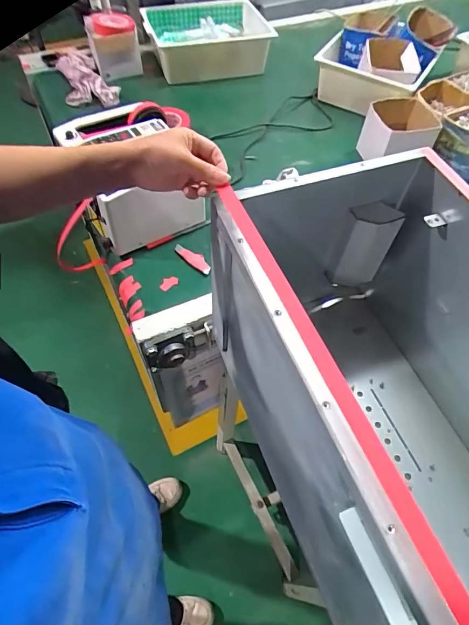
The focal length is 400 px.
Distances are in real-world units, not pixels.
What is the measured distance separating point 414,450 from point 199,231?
1.882 ft

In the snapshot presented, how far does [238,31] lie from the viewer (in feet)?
3.907

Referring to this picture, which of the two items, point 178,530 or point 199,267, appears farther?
point 178,530

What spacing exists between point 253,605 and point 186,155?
116.9 cm

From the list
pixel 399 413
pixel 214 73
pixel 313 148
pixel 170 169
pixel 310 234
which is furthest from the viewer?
pixel 214 73

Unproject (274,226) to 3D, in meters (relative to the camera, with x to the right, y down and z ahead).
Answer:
(0.056, -0.121, 0.557)

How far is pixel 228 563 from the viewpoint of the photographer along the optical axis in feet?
3.719

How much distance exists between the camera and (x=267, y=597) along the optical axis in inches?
42.79

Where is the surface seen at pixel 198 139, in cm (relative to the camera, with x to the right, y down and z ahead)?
(-4.0, -18.8, 43.2)

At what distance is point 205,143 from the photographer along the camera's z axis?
1.422 ft

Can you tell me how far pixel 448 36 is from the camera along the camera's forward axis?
1108 millimetres

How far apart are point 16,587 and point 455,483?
0.581 metres

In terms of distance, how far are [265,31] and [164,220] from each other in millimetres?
757

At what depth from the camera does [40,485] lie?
25.7 centimetres

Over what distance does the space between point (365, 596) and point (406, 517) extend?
168mm

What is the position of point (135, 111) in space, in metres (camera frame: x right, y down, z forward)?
(-0.217, -0.439, 0.866)

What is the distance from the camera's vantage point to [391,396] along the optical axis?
0.659 meters

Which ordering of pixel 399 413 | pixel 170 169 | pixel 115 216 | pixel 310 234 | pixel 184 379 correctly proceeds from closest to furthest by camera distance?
1. pixel 170 169
2. pixel 310 234
3. pixel 399 413
4. pixel 115 216
5. pixel 184 379

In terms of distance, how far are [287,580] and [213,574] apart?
0.697 ft

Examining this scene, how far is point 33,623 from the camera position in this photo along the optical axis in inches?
8.37

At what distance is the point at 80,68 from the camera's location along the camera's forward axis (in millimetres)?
1112

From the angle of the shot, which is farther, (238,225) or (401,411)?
(401,411)

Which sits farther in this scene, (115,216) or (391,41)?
(391,41)
